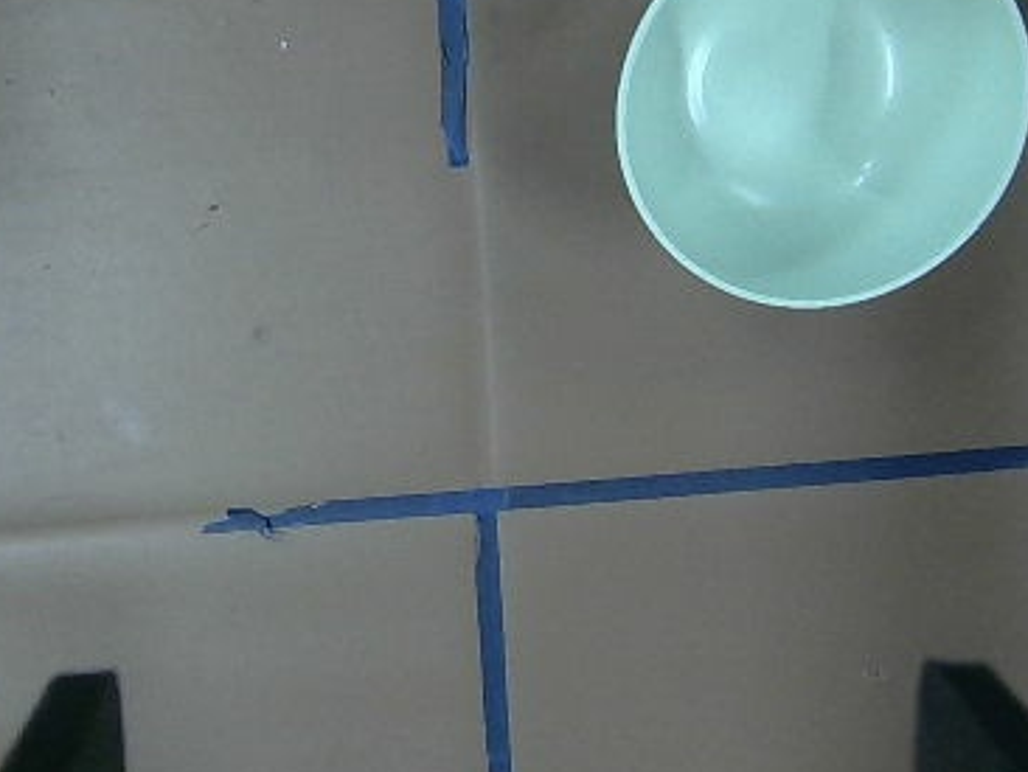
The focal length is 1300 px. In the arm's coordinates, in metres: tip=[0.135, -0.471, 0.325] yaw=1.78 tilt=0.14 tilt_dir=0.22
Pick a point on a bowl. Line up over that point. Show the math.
Bowl: pixel (824, 99)
Spot straight below the gripper: (448, 184)
Offset right in the picture ≈ 0.134 m
Offset up in the picture ≈ 0.030 m
Picture right, in the arm's axes = (cos(yaw), sin(yaw)) = (cos(1.78), sin(1.78)) = (-0.208, 0.978)
Picture up, in the arm's axes = (-sin(yaw), cos(yaw)) = (-0.978, -0.208)
Move = offset right × picture right + offset up × picture up = 0.134 × (-0.208, 0.978) + 0.030 × (-0.978, -0.208) = (-0.057, 0.125) m
Goal = tip + move = (0.135, -0.471) + (-0.057, 0.125) = (0.078, -0.346) m
Length of the move = √((-0.057)² + 0.125²) = 0.137 m
Lined up before the move (within 0.02 m)? 0.137 ≥ 0.02, so no
